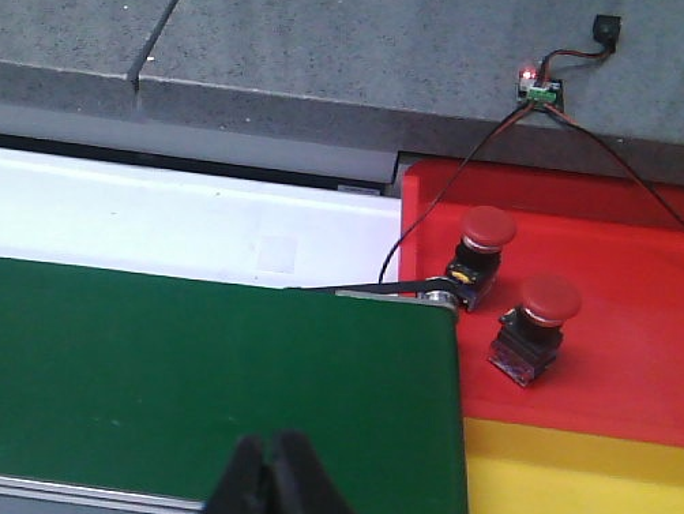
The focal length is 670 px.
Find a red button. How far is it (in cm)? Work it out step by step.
Location: (549, 297)
Opposite edges: (522, 299), (581, 299)
Apparent span = 581 - 522 = 59 px
Physical span ~ 3.5 cm
Depth = focal length * physical span / apparent span = 670 * 3.5 / 59 = 39.7 cm
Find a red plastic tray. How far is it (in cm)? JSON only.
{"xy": [628, 376], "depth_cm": 47.7}
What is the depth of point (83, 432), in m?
0.362
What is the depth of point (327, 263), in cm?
54.4
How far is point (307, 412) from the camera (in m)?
0.375
